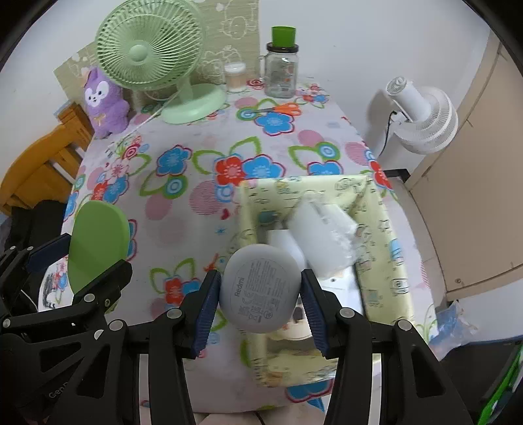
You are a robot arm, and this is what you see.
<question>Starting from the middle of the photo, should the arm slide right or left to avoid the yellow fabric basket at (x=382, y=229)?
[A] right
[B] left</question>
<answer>B</answer>
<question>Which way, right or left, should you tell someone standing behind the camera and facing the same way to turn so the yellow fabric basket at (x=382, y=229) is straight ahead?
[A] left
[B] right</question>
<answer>B</answer>
